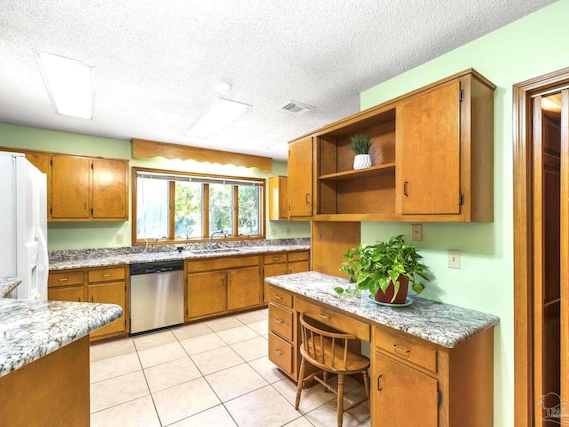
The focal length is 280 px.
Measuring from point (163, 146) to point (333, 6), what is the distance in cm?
315

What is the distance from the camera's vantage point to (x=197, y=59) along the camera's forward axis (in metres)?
1.90

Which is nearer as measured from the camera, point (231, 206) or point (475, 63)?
point (475, 63)

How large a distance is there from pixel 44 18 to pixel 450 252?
2770 millimetres

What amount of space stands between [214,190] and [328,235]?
2.50m

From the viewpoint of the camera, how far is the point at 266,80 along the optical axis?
7.28 ft

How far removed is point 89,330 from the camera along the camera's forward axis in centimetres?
89

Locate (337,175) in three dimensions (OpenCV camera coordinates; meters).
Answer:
(0.44, -0.32, 2.37)

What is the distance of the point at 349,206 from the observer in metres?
2.59

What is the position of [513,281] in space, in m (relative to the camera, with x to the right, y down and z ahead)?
(1.26, 0.38, 1.59)

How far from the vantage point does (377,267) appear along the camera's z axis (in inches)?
69.3

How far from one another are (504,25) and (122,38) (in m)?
2.25

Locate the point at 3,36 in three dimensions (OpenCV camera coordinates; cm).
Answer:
(-169, -107, 160)

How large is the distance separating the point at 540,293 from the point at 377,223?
1037 millimetres

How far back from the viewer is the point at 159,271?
3361 mm

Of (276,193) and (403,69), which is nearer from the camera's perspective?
(403,69)

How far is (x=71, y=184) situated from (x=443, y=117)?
3.74m

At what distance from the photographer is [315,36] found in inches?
66.7

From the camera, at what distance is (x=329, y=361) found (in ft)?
6.02

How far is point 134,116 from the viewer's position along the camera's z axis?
2.89 m

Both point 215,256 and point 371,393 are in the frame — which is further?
point 215,256

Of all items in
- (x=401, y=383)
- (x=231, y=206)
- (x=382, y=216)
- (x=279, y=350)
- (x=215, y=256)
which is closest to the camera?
(x=401, y=383)

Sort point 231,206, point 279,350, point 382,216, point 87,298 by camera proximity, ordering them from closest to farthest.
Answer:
point 382,216
point 279,350
point 87,298
point 231,206
